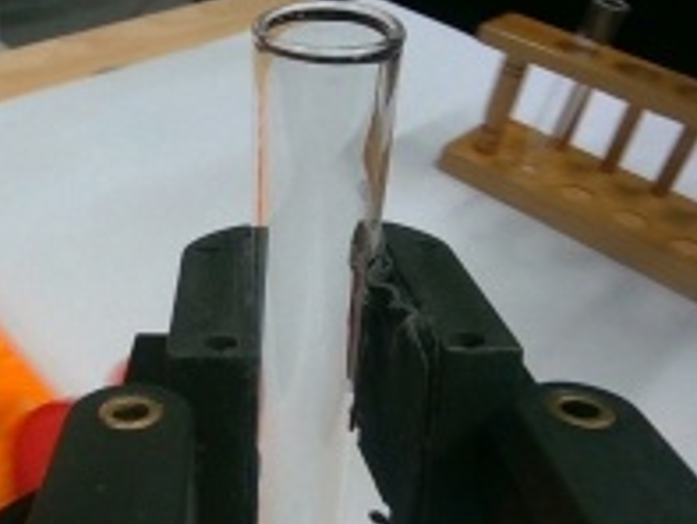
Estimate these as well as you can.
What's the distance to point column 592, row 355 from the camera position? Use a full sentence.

The range from the camera to point column 592, row 355 is 13.7in.

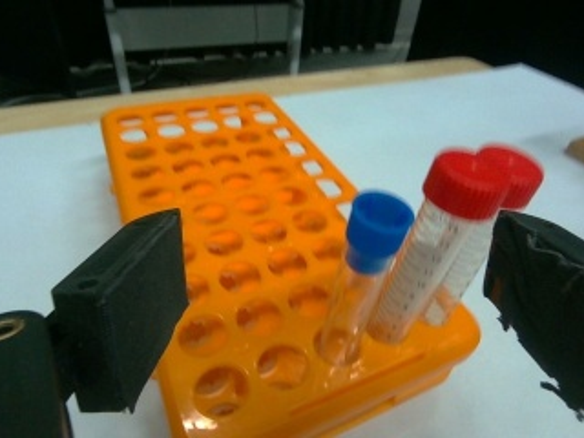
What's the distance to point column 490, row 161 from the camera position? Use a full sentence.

The range from the camera to point column 490, row 161 is 4.3in.

